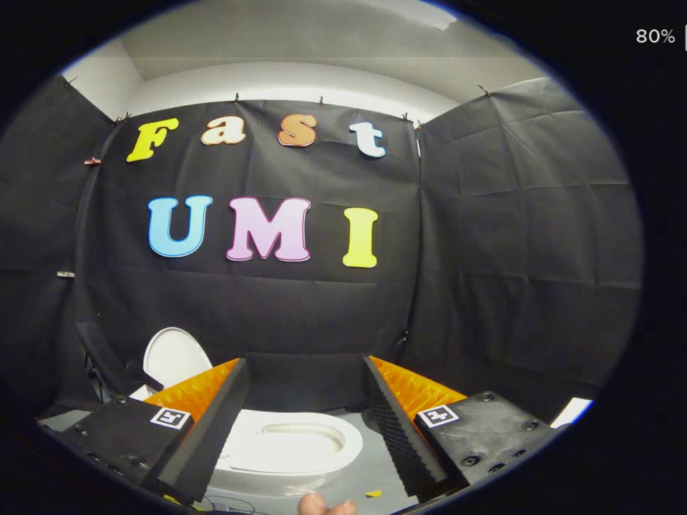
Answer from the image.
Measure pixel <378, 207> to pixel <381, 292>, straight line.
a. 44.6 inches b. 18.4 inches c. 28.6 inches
b.

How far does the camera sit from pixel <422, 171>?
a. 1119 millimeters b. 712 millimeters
a.

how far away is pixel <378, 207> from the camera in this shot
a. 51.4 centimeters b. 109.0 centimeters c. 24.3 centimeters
b.

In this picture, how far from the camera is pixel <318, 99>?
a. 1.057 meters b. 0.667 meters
a.

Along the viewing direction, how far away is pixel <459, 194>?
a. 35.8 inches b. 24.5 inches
a.

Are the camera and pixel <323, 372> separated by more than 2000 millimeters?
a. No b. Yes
a.

